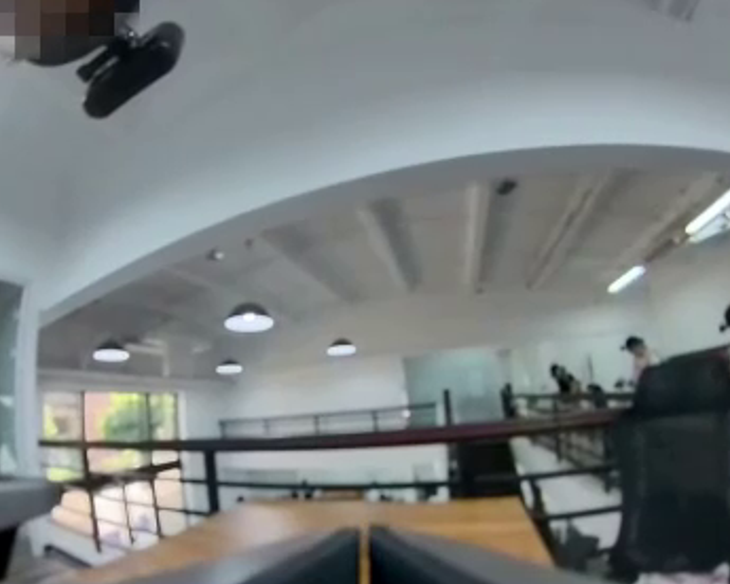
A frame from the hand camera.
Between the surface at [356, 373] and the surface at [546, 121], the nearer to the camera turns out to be the surface at [546, 121].
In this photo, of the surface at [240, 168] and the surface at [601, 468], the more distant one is the surface at [240, 168].
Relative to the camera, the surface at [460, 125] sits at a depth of 1.5 m.
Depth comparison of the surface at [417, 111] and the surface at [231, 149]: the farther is the surface at [231, 149].
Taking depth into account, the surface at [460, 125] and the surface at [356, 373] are 5.3 m apart.
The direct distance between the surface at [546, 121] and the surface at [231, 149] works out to 1.7 m.
